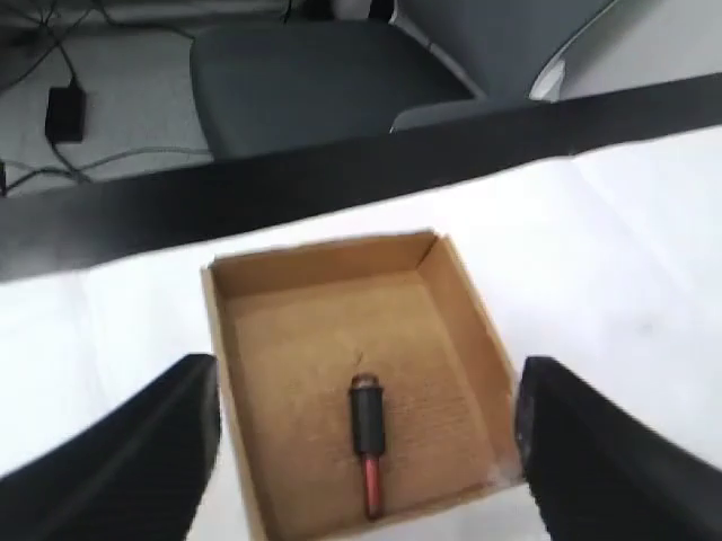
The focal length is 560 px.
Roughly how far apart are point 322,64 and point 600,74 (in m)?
0.452

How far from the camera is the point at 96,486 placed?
7.0 cm

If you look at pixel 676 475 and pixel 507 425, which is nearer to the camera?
pixel 676 475

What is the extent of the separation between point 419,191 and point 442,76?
24.97 inches

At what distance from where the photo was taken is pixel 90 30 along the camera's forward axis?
5.029 ft

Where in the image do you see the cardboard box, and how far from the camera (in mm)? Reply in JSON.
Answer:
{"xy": [467, 327], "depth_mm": 337}

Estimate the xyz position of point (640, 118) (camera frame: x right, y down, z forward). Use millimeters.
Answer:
(271, -125, 548)

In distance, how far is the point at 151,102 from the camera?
1422mm

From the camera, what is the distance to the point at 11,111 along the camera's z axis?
1315mm

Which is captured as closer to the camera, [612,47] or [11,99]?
[612,47]

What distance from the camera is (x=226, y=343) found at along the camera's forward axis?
0.986 feet

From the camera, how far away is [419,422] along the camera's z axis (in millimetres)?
322

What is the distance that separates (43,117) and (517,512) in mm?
1388

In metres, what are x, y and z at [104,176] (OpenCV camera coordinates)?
(-0.578, -0.157, 1.259)

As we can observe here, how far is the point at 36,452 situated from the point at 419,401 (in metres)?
0.201

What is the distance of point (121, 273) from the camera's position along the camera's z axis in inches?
13.40

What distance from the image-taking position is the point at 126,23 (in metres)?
1.578
